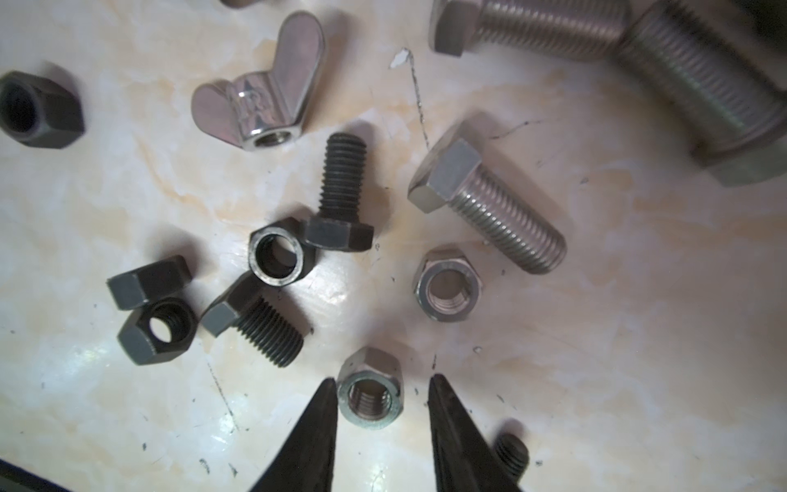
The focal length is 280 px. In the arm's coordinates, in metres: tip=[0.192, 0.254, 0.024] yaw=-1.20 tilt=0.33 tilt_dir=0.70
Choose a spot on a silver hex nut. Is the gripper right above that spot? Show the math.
Silver hex nut: pixel (371, 391)
Going straight down, the gripper lands at: (388, 386)
Error right in the image ≈ -0.008 m
Error up in the image ≈ -0.006 m
Image right, in the arm's axes = (cos(yaw), sin(yaw)) = (cos(-1.20), sin(-1.20)) = (0.362, -0.932)
Image up, in the arm's axes = (-sin(yaw), cos(yaw)) = (0.932, 0.362)
Move = error right · image right + error up · image up = -0.008 · (0.362, -0.932) + (-0.006) · (0.932, 0.362) = (-0.008, 0.005) m
Target = tip + move = (0.192, 0.254) + (-0.008, 0.005) = (0.184, 0.259) m
Length of the move = √((-0.008)² + 0.005²) = 0.009 m
Lined up (within 0.02 m)? 0.009 < 0.02, so yes
